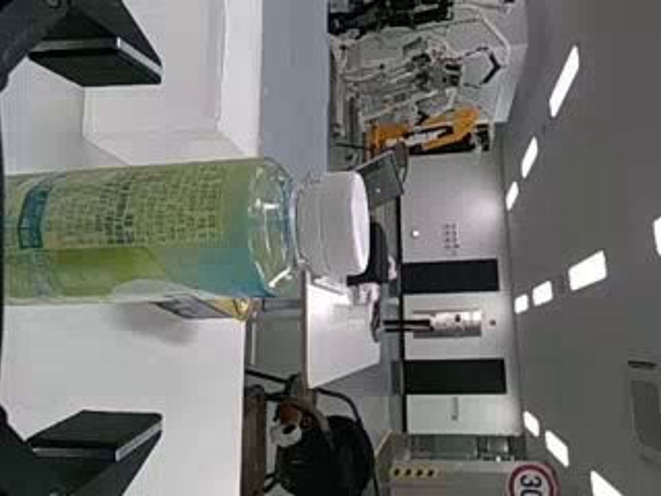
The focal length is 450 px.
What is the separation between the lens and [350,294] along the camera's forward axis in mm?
1539

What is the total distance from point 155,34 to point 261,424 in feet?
4.512

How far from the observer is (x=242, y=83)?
20.05 inches

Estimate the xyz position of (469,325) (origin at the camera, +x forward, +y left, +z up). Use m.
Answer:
(6.352, -2.034, -1.128)

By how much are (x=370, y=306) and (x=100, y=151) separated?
1.601 metres

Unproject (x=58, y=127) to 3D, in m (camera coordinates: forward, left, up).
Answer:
(0.270, 0.153, 0.069)

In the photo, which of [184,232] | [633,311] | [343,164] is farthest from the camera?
[343,164]

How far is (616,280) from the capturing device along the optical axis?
146.08 inches

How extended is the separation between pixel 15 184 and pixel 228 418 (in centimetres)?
33.2

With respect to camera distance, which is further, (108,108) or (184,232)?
(108,108)

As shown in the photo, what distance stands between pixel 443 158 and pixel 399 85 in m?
2.700

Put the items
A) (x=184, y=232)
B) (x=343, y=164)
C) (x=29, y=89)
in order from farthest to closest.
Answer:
(x=343, y=164) → (x=29, y=89) → (x=184, y=232)

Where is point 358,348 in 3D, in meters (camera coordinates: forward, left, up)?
(1.611, -0.104, -0.360)

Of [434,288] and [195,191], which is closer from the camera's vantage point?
[195,191]

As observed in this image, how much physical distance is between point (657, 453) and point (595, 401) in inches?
43.21

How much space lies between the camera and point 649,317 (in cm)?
319.0

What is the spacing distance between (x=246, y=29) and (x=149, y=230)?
0.444 metres

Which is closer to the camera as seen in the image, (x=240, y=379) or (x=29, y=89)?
(x=29, y=89)

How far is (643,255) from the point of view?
3.273 m

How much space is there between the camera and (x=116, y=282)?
17.3cm

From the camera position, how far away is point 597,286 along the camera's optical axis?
409.1cm

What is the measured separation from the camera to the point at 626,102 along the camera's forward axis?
349.5cm

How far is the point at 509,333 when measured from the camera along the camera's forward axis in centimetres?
624.2
